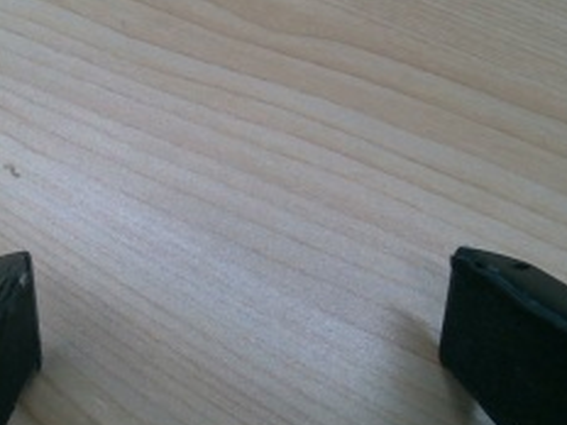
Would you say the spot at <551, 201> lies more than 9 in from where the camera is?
No

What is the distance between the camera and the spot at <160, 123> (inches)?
5.0 in

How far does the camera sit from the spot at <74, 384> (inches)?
3.6 in

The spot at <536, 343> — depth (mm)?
74 mm

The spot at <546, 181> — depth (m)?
0.134 m

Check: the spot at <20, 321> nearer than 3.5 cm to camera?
No

